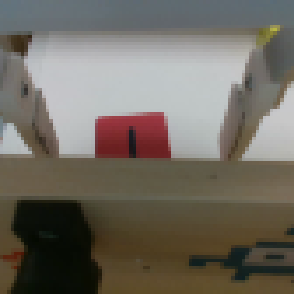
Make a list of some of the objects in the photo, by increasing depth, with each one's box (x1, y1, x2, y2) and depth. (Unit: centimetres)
1. black plastic part: [10, 200, 102, 294], 11.8 cm
2. red block: [94, 112, 172, 158], 16.8 cm
3. yellow object: [256, 24, 280, 46], 23.3 cm

